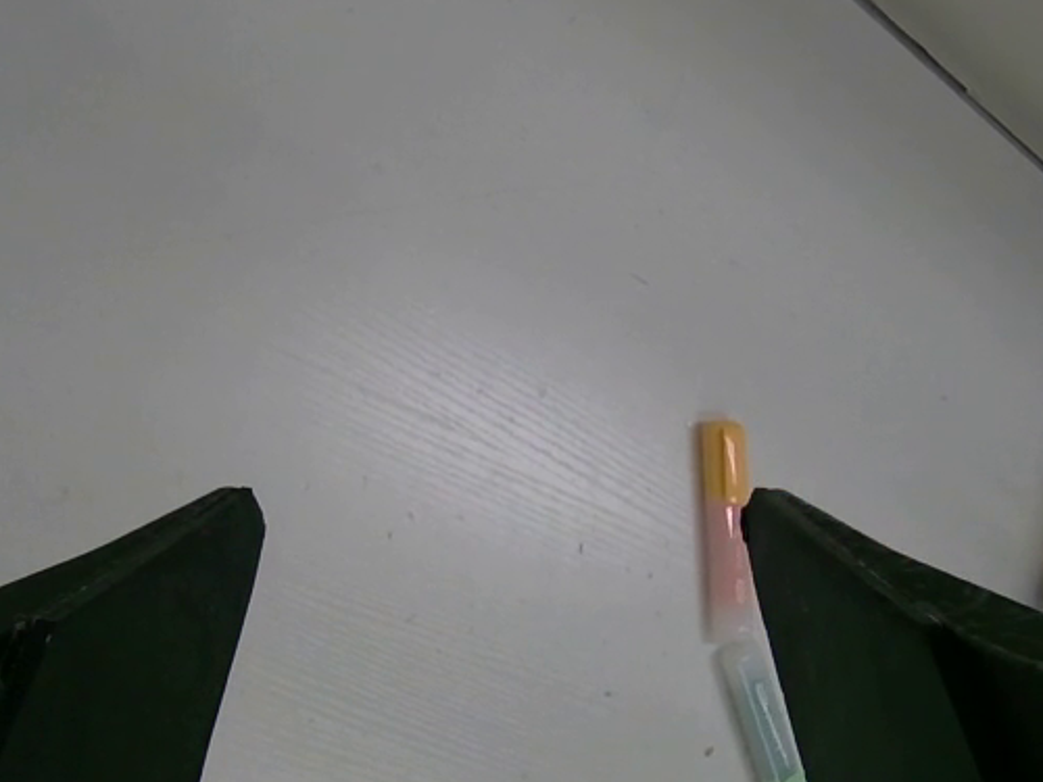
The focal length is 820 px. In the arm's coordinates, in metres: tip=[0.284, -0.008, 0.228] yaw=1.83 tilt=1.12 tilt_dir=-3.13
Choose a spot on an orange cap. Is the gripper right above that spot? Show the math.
Orange cap: at (724, 461)
Where the gripper would land: (291, 536)
Offset right in the image ~ 0.219 m
Offset up in the image ~ 0.039 m
Image right, in the arm's axes = (cos(yaw), sin(yaw)) = (cos(1.83), sin(1.83)) = (-0.256, 0.967)
Image up, in the arm's axes = (-sin(yaw), cos(yaw)) = (-0.967, -0.256)
Move = offset right * image right + offset up * image up = 0.219 * (-0.256, 0.967) + 0.039 * (-0.967, -0.256) = (-0.094, 0.202) m
Target = tip + move = (0.284, -0.008) + (-0.094, 0.202) = (0.190, 0.194) m
Distance to move = sqrt((-0.094)**2 + 0.202**2) = 0.223 m
Lined up (within 0.02 m)? 0.223 >= 0.02, so no
